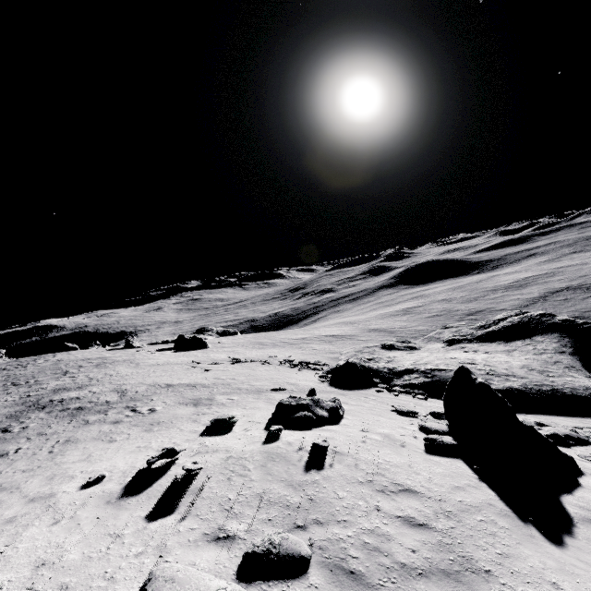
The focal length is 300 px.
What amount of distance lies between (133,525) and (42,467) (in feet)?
26.1

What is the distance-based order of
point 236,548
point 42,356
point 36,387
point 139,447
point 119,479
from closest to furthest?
point 236,548, point 119,479, point 139,447, point 36,387, point 42,356

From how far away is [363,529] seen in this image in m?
5.75

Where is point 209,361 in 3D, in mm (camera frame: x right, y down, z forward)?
(-10373, 7932, 35500)

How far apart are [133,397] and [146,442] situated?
10.3m

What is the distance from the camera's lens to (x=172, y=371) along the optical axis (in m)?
29.0

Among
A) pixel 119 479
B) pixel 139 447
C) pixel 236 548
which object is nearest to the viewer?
pixel 236 548

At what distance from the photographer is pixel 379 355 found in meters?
33.9

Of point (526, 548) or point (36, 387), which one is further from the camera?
point (36, 387)

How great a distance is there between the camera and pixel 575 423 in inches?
622

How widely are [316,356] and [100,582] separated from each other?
36.1 m

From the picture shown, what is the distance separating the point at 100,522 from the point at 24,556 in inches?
49.5

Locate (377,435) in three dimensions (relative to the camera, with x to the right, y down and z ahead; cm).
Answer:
(288, 493, 1041)

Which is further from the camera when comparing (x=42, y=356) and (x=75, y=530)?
(x=42, y=356)

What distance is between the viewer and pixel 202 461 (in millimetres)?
8688

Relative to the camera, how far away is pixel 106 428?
49.5 feet

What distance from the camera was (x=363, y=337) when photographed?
53.2 meters

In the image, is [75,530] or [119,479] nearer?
[75,530]

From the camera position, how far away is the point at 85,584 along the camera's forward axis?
4.56m

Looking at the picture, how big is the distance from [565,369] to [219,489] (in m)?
27.6

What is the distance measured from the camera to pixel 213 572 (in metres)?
4.74

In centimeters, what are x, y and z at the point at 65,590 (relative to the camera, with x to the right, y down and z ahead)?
(-346, 443, 444)

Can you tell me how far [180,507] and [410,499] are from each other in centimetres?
527
